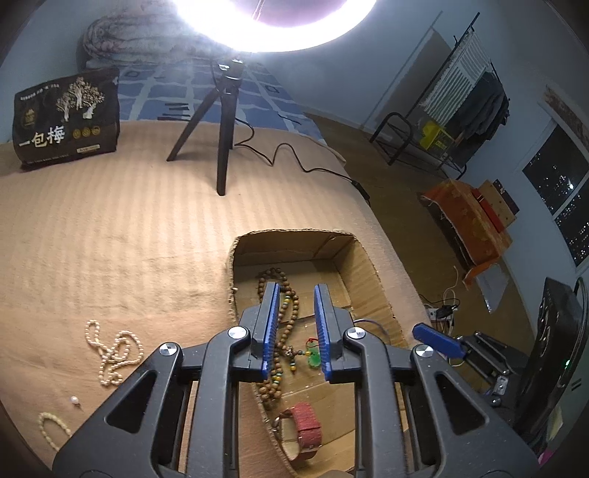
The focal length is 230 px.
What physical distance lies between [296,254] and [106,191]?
0.296m

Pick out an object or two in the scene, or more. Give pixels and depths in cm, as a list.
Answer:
- red woven strap (307, 427): 13.3 cm
- tan ribbed blanket (128, 221): 23.8 cm
- open brown cardboard box (372, 268): 27.2 cm

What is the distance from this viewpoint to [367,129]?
195.5 cm

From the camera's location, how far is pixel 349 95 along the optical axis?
1.619 metres

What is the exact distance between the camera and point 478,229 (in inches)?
44.12

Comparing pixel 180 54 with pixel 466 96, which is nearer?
pixel 180 54

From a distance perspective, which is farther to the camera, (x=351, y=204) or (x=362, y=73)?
(x=362, y=73)

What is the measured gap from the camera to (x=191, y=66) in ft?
2.294

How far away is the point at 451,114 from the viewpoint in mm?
1479

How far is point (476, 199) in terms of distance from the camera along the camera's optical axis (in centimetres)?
134.5

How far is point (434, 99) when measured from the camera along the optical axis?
1.323 m

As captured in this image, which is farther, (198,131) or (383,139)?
(383,139)

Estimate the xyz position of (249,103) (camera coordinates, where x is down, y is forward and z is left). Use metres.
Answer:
(-0.404, 0.620, 0.143)

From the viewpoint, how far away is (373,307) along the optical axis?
0.265 metres

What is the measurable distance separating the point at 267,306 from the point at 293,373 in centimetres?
16.6

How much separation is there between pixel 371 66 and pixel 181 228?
191.4cm

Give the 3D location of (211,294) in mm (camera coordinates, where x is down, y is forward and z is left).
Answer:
(69, 235, 94)

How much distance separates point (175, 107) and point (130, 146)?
8.97 inches
